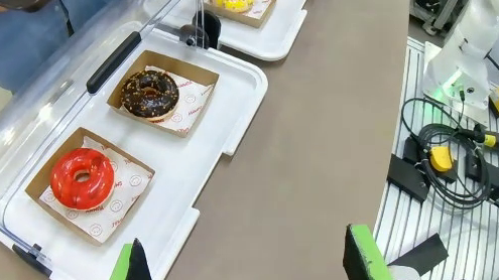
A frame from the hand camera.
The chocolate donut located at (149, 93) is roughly 89 mm across.
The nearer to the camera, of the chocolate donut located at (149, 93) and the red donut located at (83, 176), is the red donut.
